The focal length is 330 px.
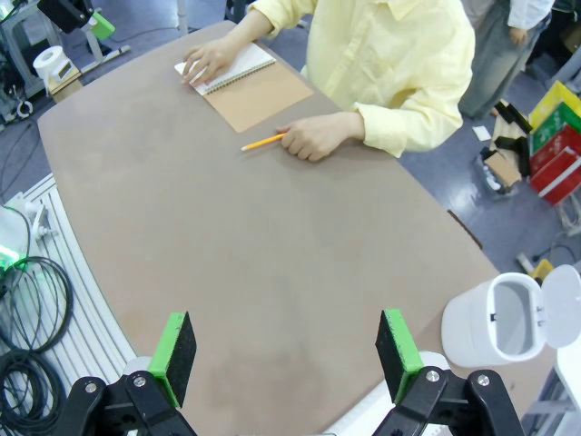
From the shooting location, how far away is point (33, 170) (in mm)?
1534

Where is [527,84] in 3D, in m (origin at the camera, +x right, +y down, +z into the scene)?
(2.337, -1.406, 2.422)

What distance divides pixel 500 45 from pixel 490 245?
1.150 meters

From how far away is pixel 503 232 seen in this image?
66.09 inches

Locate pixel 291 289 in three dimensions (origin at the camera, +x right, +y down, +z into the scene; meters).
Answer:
(0.002, 0.099, 0.518)

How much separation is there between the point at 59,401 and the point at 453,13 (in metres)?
1.130

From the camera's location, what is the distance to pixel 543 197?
72.23 inches

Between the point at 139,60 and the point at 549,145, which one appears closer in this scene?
the point at 139,60

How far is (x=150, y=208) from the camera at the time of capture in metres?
0.552

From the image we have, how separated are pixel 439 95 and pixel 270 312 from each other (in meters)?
0.533

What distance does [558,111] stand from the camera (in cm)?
165.2

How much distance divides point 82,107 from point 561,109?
2.626 m

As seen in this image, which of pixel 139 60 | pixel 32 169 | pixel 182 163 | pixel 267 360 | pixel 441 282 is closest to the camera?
pixel 267 360

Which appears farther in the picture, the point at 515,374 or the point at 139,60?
the point at 139,60

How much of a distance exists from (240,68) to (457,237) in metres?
0.610

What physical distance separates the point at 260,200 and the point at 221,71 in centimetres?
34.0

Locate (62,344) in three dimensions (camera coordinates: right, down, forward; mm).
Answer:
(-492, 254, 557)

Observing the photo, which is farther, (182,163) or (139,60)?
(139,60)

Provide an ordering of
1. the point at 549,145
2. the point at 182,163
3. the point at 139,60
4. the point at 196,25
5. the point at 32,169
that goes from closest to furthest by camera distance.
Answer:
1. the point at 182,163
2. the point at 139,60
3. the point at 32,169
4. the point at 549,145
5. the point at 196,25

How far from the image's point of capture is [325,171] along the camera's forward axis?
0.617 m

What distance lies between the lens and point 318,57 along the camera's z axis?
737 millimetres

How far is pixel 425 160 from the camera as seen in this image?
71.74 inches

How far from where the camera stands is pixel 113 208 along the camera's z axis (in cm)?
54.5
